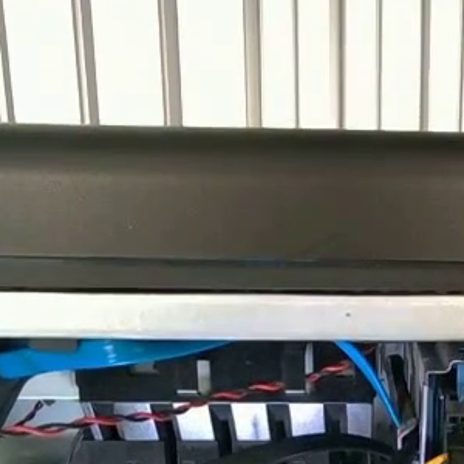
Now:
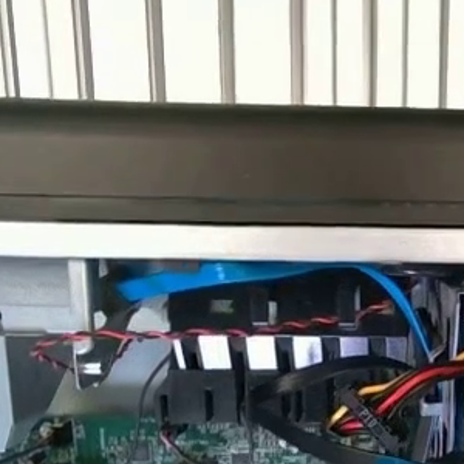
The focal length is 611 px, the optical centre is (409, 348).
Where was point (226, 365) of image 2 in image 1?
[152, 436]
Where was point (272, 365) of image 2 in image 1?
[209, 436]
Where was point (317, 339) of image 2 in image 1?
[262, 406]
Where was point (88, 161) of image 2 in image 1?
out of view
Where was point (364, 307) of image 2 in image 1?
[318, 368]
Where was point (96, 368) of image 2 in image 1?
out of view
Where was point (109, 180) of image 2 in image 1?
out of view
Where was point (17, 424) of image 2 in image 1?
out of view
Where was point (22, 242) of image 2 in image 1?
out of view
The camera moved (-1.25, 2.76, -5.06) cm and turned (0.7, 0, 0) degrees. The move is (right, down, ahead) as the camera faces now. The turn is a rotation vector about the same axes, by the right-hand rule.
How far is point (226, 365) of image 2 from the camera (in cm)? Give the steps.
Match in image 1: (152, 436)
Lens distortion: small
With the camera's turn undone = (152, 436) rotated by (-0.7, 0, 0) degrees = (152, 444)
Disparity in y = 444 - 365 = 79 px
Pixels from centre = 444 - 348 = 96 px
Depth = (focal length × move down - pixels from centre × move ahead) / disparity = (611 × 2.76 - 96 × (-5.06)) / 79 = (1686.36 - (-485.76)) / 79 = 2172.12 / 79 = 27.5 cm
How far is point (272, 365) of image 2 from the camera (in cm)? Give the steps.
Match in image 1: (209, 436)
Lens distortion: small
With the camera's turn undone = (209, 436) rotated by (-0.7, 0, 0) degrees = (209, 444)
Disparity in y = 444 - 365 = 79 px
Pixels from centre = 444 - 348 = 96 px
Depth = (focal length × move down - pixels from centre × move ahead) / disparity = (611 × 2.76 - 96 × (-5.06)) / 79 = (1686.36 - (-485.76)) / 79 = 2172.12 / 79 = 27.5 cm
